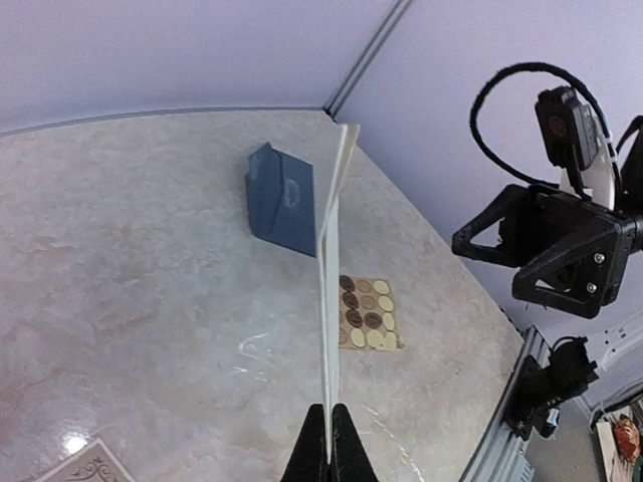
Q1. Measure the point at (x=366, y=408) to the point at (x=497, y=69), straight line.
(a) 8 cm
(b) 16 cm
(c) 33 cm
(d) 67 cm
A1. d

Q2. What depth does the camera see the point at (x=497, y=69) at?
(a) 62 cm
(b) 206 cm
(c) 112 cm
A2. a

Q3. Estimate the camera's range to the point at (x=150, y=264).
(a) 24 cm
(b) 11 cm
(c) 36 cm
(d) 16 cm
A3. c

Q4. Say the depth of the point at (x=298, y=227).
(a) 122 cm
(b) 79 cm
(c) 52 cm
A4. c

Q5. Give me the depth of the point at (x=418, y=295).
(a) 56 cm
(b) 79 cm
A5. a

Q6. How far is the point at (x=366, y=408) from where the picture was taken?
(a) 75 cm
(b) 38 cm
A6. b

